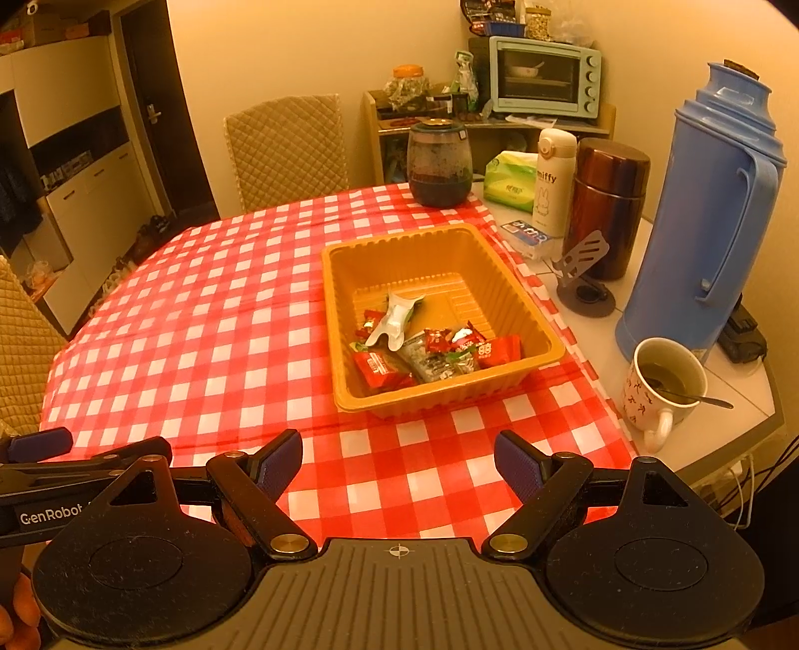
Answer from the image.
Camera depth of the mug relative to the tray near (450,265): closer.
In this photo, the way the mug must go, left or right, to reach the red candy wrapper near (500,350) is left.
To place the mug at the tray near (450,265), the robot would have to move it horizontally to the left in the image.
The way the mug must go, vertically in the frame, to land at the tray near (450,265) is up.
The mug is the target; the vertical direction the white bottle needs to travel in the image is down.
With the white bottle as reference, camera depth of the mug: closer.
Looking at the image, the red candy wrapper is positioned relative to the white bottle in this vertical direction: down.
